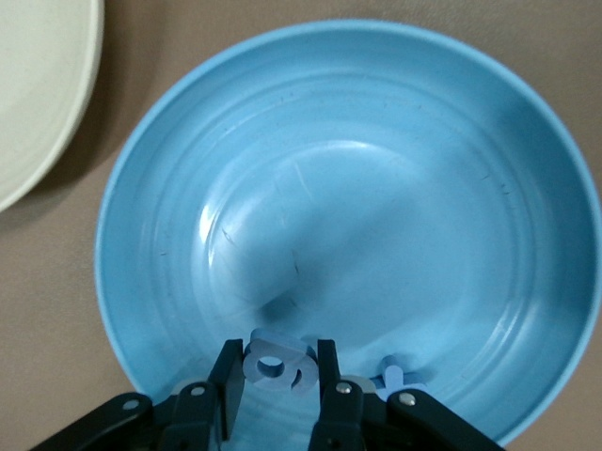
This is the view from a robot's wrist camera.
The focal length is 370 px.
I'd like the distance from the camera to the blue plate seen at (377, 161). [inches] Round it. Roughly 6in.
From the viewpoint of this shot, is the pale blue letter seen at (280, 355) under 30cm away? Yes.
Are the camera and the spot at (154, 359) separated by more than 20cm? No.
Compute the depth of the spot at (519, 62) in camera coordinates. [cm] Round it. Roughly 15cm.
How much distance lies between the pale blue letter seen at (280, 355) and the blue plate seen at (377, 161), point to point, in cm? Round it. Roughly 9cm.
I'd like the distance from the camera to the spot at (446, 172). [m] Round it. Roughly 0.15m.
